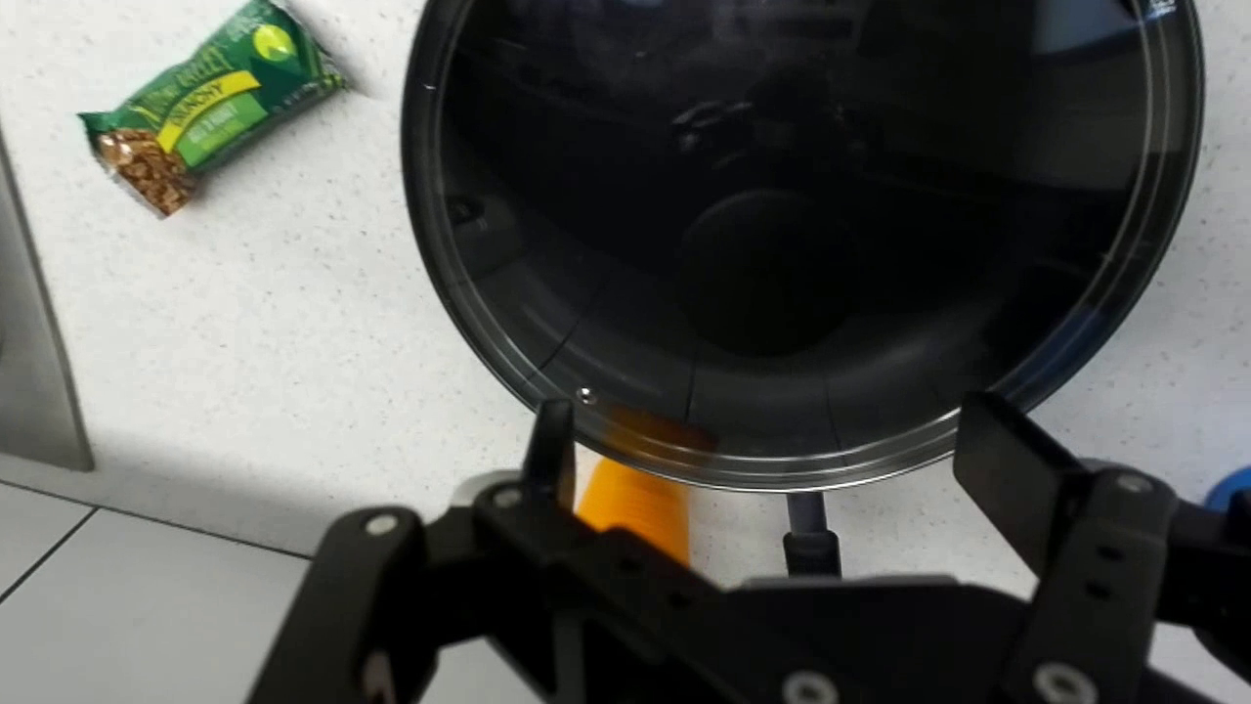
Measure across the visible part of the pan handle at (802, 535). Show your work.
True size: about 2.5 cm
Endpoints: (784, 535), (836, 535)
Apparent size = 836 - 784 = 52 px
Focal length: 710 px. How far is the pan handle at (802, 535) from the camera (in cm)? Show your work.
Distance from the camera = focal length * true size / apparent size = 710 * 2.5 / 52 = 34.1 cm
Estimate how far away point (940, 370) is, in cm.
33.8
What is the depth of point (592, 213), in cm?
33.1
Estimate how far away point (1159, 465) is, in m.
0.375
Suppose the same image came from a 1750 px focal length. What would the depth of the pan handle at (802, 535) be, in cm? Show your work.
Distance from the camera = focal length * true size / apparent size = 1750 * 2.5 / 52 = 84.1 cm
